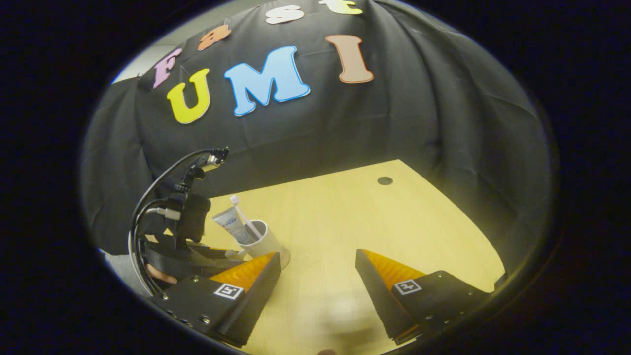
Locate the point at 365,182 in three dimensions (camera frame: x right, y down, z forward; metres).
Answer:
(0.168, 0.001, 0.530)

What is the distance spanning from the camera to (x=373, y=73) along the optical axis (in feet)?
1.58

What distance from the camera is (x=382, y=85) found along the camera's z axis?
0.51m

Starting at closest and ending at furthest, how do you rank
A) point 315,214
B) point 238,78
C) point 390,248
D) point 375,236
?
point 390,248
point 375,236
point 315,214
point 238,78

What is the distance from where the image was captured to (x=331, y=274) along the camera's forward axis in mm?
257

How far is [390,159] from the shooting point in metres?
0.68

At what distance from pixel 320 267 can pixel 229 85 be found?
33.62 inches

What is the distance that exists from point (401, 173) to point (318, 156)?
358mm

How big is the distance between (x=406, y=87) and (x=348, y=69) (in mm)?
263

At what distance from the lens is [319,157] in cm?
69.2

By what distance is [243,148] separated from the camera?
672 mm

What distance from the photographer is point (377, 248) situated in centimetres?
28.9

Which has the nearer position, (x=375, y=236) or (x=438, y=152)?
(x=375, y=236)

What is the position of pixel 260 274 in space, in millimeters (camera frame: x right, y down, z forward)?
(-44, 82, 98)

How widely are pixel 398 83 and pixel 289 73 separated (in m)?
0.46

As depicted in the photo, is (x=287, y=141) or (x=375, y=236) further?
(x=287, y=141)

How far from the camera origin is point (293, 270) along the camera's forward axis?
281 millimetres
